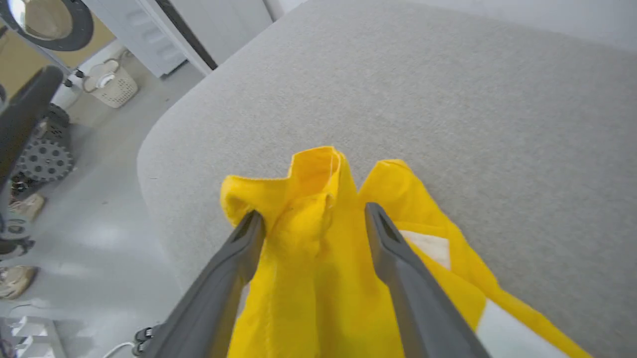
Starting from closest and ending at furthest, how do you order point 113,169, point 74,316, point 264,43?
point 264,43 < point 74,316 < point 113,169

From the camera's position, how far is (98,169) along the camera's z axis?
1.114 metres

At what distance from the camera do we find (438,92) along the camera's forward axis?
0.736ft

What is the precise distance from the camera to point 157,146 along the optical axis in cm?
37.8

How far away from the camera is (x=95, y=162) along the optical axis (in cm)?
115.7

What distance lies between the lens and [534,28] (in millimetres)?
245

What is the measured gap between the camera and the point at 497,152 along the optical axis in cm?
17.3

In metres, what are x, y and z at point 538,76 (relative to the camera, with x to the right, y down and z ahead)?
(0.189, -0.104, 0.203)

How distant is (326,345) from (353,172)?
127mm

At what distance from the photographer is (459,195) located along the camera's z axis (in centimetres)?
16.5

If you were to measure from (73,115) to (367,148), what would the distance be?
7.342ft

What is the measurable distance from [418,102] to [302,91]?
0.453ft

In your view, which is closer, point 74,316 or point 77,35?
point 74,316

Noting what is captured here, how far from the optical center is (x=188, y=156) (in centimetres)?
32.4

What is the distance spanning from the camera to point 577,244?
0.426 feet

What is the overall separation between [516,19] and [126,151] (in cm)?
140.2

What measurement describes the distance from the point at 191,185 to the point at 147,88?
150.8 centimetres

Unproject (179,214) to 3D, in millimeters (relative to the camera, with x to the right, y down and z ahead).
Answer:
(-162, 19, 284)

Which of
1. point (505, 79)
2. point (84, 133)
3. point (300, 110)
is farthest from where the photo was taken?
point (84, 133)

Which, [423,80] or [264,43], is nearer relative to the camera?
[423,80]

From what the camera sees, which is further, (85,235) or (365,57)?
(85,235)

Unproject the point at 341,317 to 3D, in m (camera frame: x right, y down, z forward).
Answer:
(0.012, 0.065, 0.132)

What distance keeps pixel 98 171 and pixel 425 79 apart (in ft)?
4.664
